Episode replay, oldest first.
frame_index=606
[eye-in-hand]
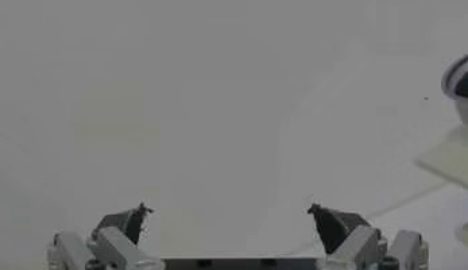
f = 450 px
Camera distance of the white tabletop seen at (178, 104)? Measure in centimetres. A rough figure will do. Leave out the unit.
61
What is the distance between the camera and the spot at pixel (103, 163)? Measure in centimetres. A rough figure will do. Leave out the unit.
61
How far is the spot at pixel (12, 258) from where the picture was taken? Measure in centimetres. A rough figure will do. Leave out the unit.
63
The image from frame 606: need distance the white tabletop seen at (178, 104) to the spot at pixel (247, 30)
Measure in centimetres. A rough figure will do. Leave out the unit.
14
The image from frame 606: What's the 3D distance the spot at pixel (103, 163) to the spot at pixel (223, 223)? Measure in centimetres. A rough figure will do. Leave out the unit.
19
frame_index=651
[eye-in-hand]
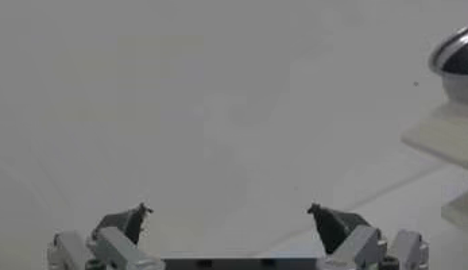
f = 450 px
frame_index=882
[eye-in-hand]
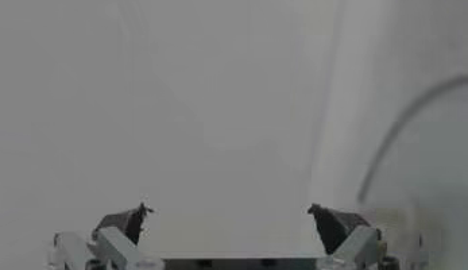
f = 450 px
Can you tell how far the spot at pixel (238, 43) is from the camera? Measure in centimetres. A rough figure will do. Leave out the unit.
58
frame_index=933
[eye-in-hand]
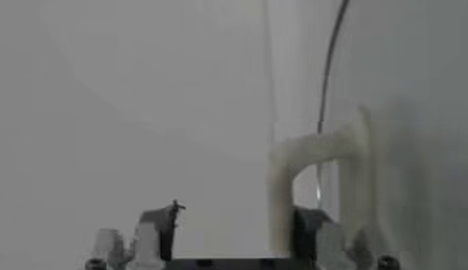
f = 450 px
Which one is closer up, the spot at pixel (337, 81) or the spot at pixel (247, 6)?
spot at pixel (337, 81)
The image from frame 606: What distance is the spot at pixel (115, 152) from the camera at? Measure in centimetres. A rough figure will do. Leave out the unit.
61
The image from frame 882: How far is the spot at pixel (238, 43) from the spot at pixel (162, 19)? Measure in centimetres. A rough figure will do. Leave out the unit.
10
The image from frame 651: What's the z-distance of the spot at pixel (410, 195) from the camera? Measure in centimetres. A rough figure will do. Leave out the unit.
62
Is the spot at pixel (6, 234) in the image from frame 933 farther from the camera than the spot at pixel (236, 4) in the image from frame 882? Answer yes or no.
No.
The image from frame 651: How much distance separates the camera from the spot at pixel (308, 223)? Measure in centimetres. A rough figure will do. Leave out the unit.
66
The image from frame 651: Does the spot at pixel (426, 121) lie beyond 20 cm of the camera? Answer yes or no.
Yes.
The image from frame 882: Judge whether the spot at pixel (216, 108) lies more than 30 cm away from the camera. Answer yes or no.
Yes.
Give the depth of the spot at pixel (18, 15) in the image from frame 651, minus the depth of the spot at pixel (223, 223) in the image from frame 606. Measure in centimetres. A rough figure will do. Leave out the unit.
-8
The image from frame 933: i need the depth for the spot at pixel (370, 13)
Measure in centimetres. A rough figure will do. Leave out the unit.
26
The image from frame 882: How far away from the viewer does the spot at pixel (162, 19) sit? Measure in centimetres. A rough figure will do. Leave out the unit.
56
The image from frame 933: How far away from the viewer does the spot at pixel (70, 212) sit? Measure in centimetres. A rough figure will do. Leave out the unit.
51
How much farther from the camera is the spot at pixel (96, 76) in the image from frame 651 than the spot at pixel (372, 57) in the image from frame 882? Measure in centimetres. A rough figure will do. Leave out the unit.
15
